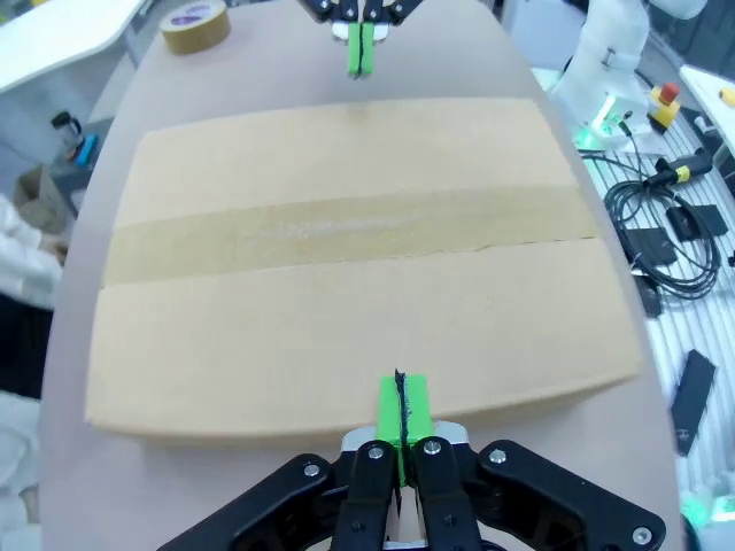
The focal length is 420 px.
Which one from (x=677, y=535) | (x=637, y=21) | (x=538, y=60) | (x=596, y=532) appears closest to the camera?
(x=596, y=532)

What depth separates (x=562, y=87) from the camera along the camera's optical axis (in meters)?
0.657

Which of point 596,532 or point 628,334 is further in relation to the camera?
point 628,334

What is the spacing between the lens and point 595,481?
0.929ft

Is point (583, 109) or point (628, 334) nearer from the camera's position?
point (628, 334)

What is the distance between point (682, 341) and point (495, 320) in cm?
46.9

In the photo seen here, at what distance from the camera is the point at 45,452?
28.4 centimetres

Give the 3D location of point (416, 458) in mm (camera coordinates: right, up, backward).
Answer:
(13, -46, -100)

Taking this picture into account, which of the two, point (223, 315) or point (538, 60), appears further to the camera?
point (538, 60)

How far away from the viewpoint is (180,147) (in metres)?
0.299

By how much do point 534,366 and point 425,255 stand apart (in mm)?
95

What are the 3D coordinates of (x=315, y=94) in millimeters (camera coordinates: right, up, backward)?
(-62, 232, -484)

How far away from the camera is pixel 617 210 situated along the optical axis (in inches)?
22.61

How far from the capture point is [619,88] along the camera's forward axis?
570 millimetres

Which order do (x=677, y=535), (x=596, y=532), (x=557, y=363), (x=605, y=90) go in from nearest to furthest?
(x=596, y=532)
(x=557, y=363)
(x=677, y=535)
(x=605, y=90)

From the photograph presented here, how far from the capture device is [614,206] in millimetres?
580

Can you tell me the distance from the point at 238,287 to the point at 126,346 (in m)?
0.082

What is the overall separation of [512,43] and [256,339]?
600 mm

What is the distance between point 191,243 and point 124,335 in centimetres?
7.5

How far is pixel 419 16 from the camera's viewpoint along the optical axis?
589 mm

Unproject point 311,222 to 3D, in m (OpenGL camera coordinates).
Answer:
(-0.034, 0.037, -0.265)

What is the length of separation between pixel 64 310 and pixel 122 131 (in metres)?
0.258

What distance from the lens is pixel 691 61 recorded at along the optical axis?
2099 mm
